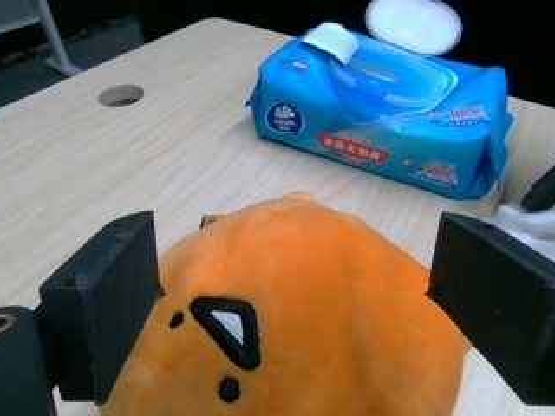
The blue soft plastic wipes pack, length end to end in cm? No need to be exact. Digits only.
19
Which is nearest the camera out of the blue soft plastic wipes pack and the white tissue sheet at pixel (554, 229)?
white tissue sheet
